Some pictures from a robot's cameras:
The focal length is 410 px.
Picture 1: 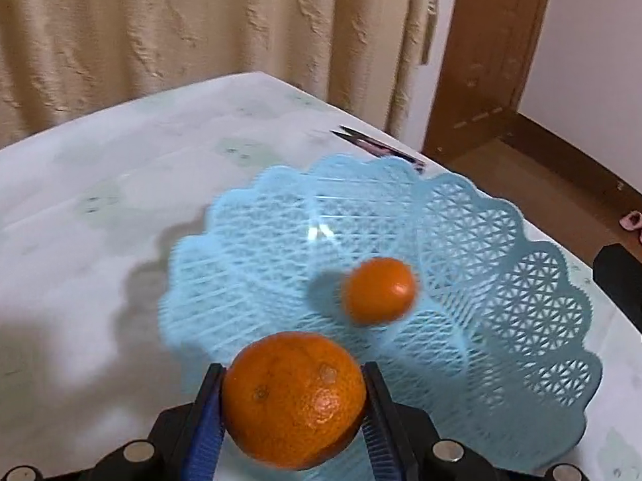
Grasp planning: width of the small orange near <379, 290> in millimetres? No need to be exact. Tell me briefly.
Measured across, the small orange near <379, 290> comes to 39 millimeters.
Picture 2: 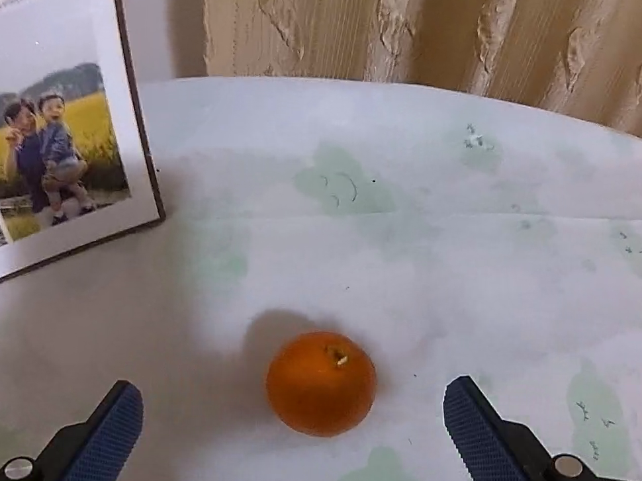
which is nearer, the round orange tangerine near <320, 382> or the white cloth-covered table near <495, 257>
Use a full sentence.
Between the round orange tangerine near <320, 382> and the white cloth-covered table near <495, 257>, the one that comes first in depth is the round orange tangerine.
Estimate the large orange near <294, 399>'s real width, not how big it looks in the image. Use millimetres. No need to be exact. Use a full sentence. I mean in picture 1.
The physical width of the large orange near <294, 399> comes out to 37 millimeters.
